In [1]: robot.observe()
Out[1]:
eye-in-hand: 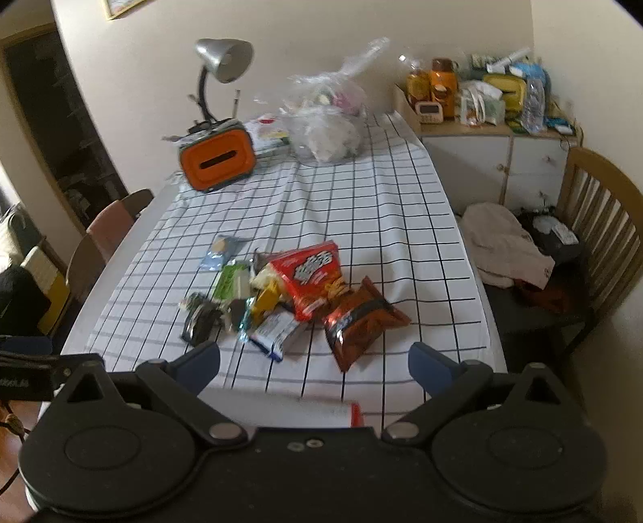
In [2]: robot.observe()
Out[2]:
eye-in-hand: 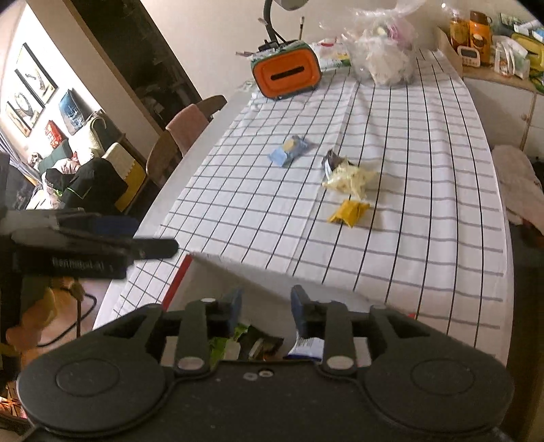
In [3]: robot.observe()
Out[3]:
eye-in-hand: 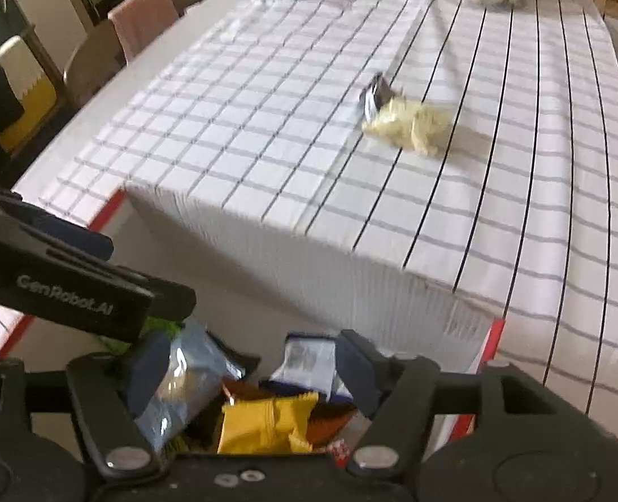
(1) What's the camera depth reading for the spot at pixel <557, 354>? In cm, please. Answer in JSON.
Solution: {"result_cm": 28.3}
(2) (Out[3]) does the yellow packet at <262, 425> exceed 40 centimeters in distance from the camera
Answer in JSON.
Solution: {"result": false}
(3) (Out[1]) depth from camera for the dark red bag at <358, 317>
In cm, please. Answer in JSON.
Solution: {"result_cm": 33.5}
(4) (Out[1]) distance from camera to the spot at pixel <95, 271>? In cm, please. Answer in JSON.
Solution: {"result_cm": 72.5}
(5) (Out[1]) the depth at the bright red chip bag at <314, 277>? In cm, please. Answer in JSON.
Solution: {"result_cm": 39.7}
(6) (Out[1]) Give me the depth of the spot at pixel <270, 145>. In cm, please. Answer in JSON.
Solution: {"result_cm": 87.4}
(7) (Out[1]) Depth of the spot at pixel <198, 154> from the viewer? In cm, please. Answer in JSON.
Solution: {"result_cm": 66.9}
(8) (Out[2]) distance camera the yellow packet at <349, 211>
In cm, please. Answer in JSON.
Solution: {"result_cm": 37.1}
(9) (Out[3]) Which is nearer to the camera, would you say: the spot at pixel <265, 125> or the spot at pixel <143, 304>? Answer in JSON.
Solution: {"result": "spot at pixel <143, 304>"}
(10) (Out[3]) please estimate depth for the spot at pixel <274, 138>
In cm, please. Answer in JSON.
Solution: {"result_cm": 46.3}
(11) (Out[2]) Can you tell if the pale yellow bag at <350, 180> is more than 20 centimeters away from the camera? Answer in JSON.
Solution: {"result": true}
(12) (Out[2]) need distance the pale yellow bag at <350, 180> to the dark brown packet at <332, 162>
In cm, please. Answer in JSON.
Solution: {"result_cm": 6.2}
